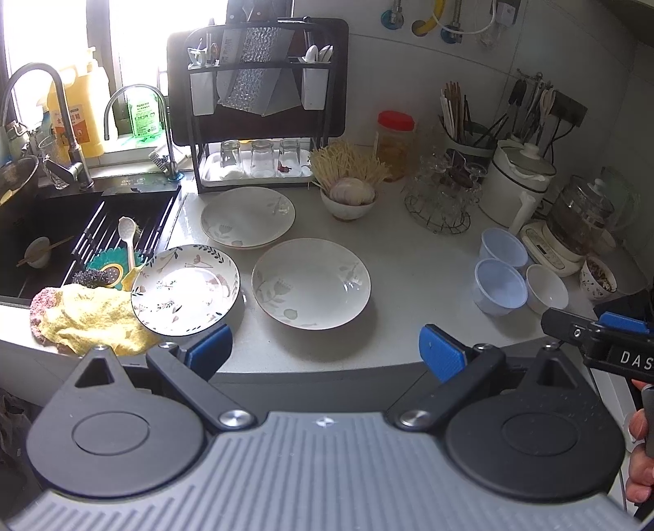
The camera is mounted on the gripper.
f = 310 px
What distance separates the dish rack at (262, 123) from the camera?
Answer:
approximately 62 cm
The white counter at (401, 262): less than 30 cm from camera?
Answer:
no
